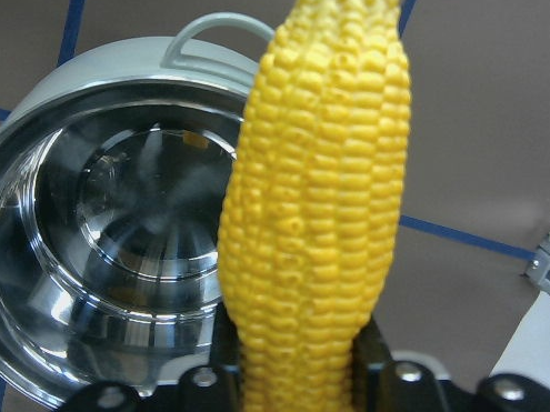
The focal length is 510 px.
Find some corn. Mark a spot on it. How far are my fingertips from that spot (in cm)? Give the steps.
Where the fingertips would meet: at (289, 331), depth ≈ 16.0 cm
Corn: at (311, 209), depth ≈ 11.7 cm
Forward = object depth − fingertip depth = 11.7 − 16.0 = -4.3 cm
Right of the fingertips ≈ 0.2 cm
Down from the fingertips ≈ -4.4 cm
Distance = √(forward² + right² + down²) = √((-4.3)² + 0.2² + (-4.4)²) = 6.2 cm
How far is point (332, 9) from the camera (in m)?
0.115
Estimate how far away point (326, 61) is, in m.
0.114
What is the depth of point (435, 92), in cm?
42.0
